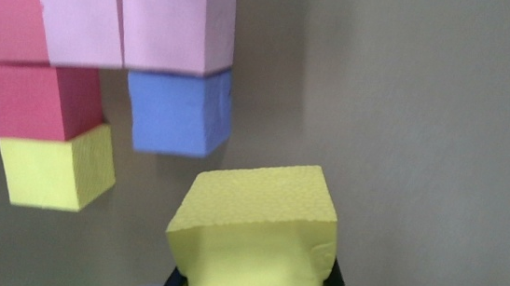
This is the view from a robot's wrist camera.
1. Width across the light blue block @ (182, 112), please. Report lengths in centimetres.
Roughly 7.7 centimetres.
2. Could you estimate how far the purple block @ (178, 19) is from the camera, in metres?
I'd estimate 0.239 metres.
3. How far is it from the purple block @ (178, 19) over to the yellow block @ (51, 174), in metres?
About 0.173 metres, straight-line.
